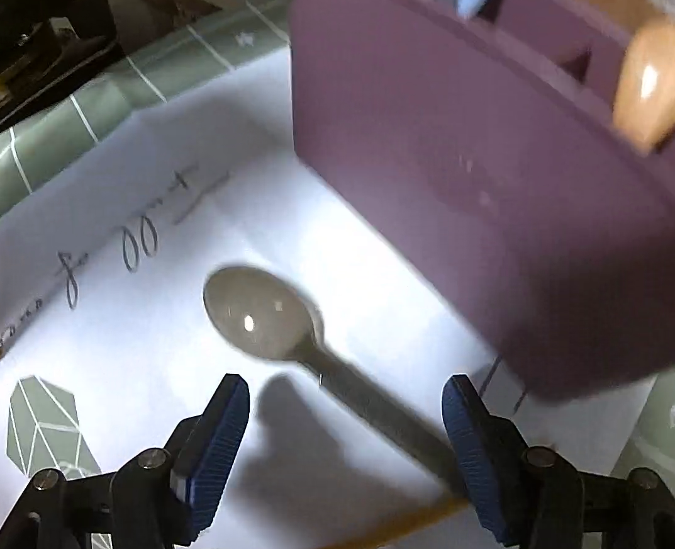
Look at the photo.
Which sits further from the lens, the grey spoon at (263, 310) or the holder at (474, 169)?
The grey spoon
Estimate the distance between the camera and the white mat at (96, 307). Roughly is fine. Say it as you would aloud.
Fourteen centimetres
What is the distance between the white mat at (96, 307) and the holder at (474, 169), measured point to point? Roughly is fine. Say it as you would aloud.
Fifteen centimetres
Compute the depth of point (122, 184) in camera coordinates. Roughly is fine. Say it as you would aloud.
Seventeen centimetres
